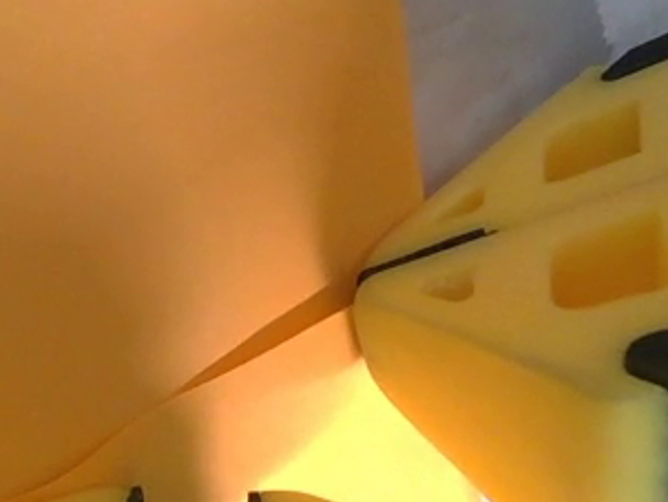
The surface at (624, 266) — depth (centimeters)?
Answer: 8.6 centimeters.
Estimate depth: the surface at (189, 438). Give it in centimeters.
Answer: 9.5 centimeters.
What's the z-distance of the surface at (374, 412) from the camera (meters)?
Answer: 0.113 meters.
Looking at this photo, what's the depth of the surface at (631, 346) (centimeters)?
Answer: 7.2 centimeters.
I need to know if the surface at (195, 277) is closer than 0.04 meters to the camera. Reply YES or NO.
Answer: NO.
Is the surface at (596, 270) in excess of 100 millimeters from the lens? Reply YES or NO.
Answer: NO.
